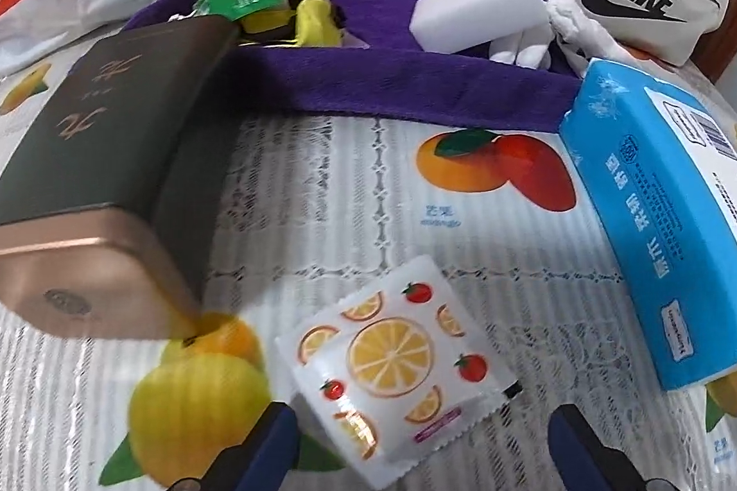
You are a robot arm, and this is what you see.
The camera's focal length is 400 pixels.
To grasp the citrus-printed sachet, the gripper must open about sixty-five millimetres.
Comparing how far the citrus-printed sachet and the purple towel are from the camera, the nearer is the citrus-printed sachet.
